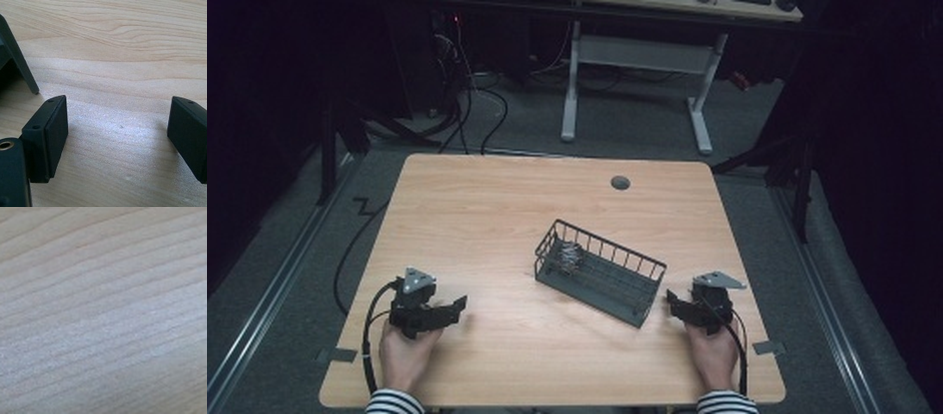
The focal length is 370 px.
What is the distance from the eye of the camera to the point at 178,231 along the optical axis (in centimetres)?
17.1

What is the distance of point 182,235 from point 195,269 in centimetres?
1.9

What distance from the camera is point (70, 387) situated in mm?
126

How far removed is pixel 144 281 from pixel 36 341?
0.051 meters

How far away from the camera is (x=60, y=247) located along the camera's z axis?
0.510 feet

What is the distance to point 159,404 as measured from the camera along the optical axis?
0.129 metres

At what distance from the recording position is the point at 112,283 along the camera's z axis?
0.496ft

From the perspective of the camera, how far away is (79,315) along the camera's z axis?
14.1 cm

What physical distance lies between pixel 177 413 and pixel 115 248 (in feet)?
0.236

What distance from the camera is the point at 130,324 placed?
0.469 feet

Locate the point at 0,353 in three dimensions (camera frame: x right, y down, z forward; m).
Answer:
(-0.037, 0.015, 0.128)

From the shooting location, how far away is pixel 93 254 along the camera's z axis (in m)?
0.157

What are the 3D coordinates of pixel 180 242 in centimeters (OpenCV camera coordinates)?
(3.3, -3.0, 16.8)

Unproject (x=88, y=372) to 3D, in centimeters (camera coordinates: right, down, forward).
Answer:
(-0.6, 2.2, 13.0)

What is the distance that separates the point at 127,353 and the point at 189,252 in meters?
0.057

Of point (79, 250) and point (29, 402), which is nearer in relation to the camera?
point (29, 402)

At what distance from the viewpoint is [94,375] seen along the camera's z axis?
130mm

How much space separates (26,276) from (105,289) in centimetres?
3.2

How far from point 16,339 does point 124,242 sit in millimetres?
65
